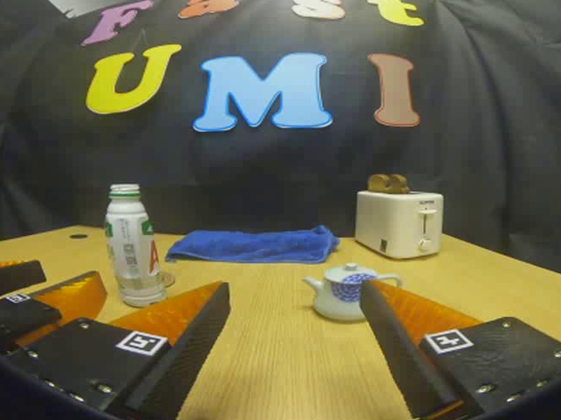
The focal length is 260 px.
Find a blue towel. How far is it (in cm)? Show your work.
Pixel: (305, 245)
Opposite edges: (174, 244), (338, 244)
Apparent size = 338 − 174 = 164 px
Real size ≈ 37.3 cm
Depth = focal length × real size / apparent size = 260 × 37.3 / 164 = 59.1 cm
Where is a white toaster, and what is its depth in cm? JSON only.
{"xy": [400, 217], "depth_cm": 48.6}
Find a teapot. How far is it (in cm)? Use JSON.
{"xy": [335, 292], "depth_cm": 28.1}
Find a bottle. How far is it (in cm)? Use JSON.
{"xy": [127, 228], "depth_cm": 26.8}
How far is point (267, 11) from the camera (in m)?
0.61
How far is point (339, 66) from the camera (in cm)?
63.3
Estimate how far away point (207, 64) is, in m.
0.64
